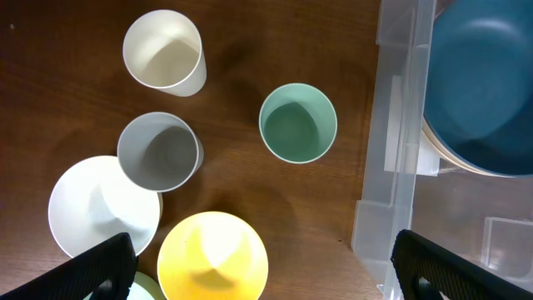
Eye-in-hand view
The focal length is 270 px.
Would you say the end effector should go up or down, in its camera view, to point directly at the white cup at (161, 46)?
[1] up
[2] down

1

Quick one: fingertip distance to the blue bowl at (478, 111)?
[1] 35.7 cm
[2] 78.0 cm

1

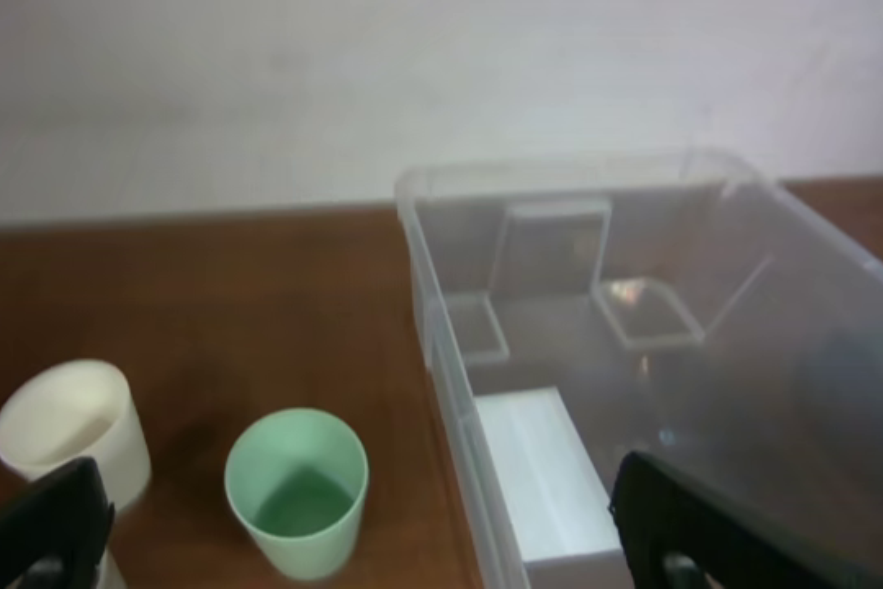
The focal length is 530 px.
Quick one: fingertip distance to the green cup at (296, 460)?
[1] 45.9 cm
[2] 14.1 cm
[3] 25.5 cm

3

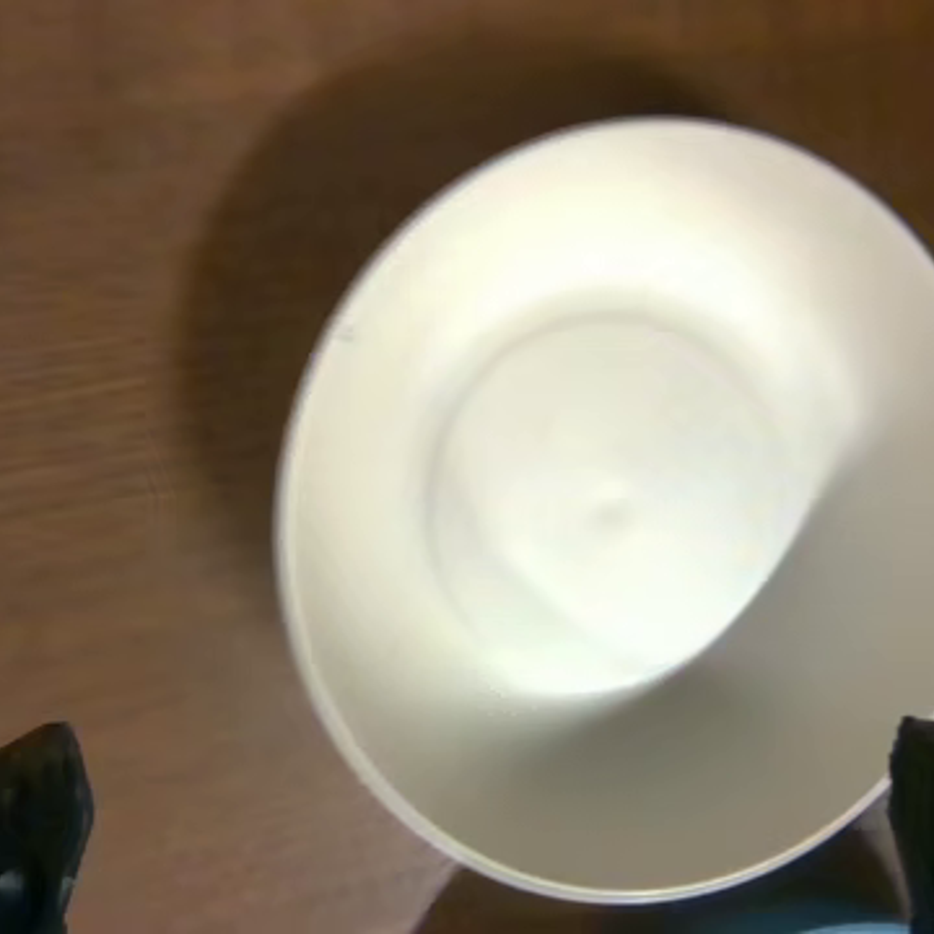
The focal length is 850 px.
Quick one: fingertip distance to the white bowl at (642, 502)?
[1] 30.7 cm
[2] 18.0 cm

2

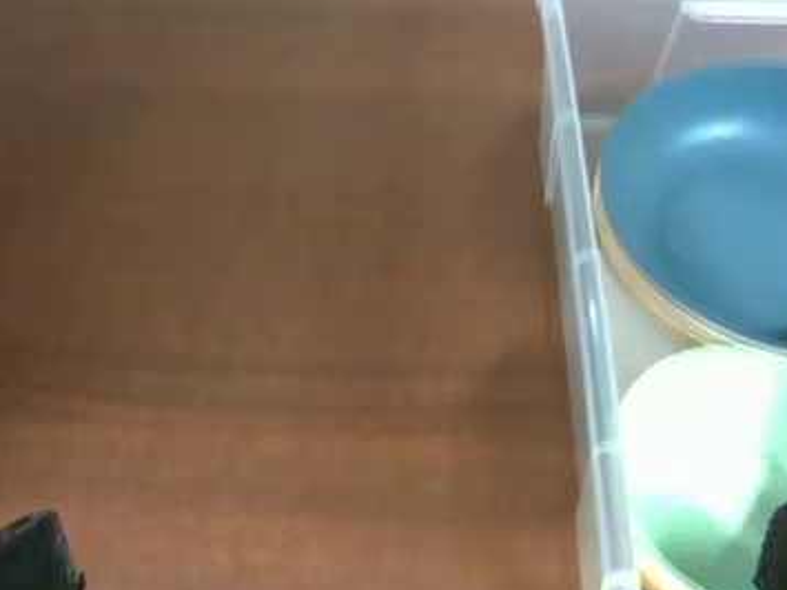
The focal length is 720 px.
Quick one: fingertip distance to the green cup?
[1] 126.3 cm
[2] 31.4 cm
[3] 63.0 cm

2

